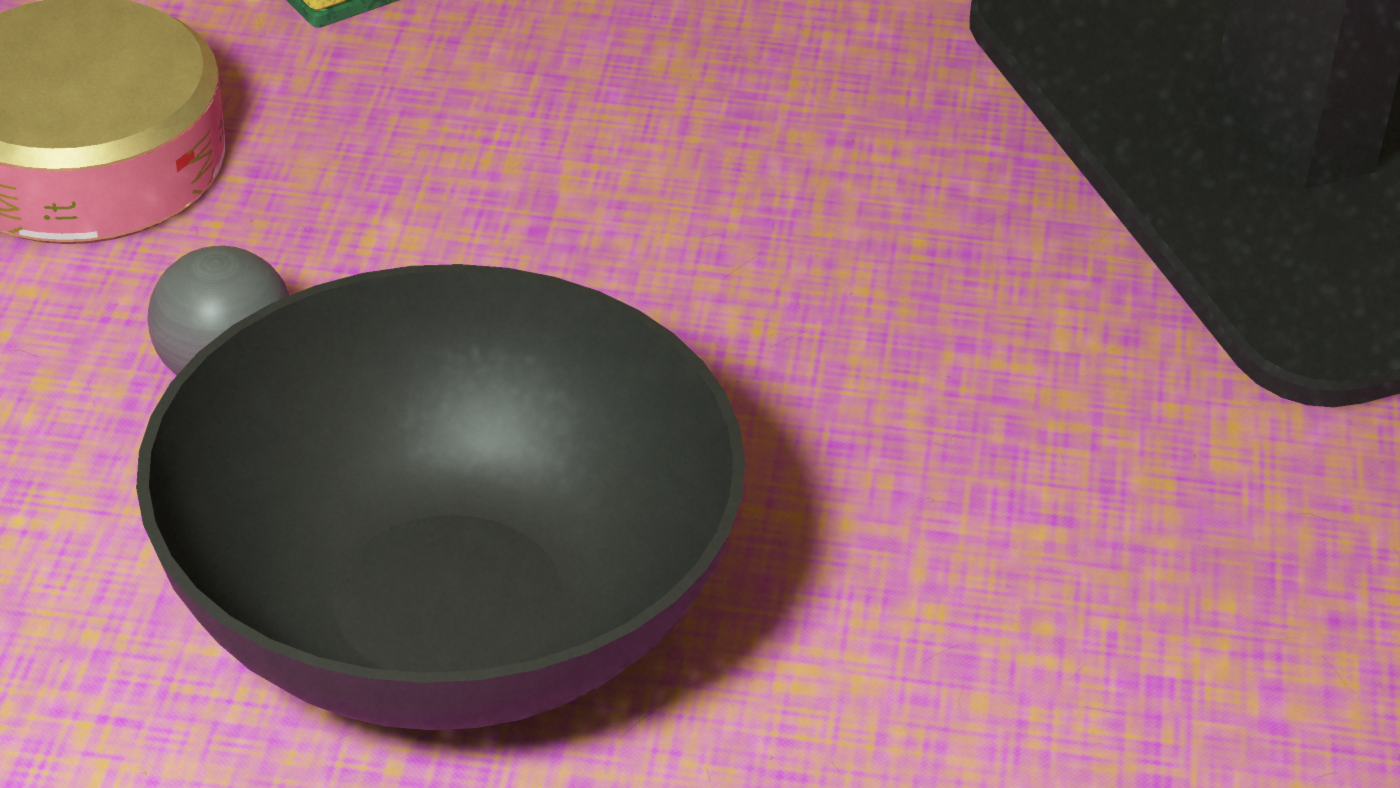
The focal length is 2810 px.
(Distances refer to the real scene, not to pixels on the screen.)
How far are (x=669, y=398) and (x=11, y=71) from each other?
241 millimetres

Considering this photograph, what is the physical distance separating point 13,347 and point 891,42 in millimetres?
302

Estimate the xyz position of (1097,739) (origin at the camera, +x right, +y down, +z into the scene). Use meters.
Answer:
(0.098, 0.086, 0.697)

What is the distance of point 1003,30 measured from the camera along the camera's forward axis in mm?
906

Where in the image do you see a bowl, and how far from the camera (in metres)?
(441,491), 0.747 metres

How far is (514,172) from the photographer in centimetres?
85.9

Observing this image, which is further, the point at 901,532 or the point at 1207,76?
the point at 1207,76

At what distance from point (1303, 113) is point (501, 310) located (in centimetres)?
25.9

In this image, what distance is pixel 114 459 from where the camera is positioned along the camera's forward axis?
759mm

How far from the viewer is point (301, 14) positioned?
914 millimetres

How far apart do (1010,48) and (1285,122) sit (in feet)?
0.314

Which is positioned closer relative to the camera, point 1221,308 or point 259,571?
point 259,571

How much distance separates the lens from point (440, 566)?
72.8cm

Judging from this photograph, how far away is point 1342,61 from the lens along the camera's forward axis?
0.820m

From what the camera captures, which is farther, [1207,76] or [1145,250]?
[1207,76]

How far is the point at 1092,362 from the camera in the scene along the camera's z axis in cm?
80.2

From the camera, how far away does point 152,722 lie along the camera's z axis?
0.691 m

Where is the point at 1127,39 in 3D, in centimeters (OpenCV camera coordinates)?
(13.7, -11.4, 90.5)
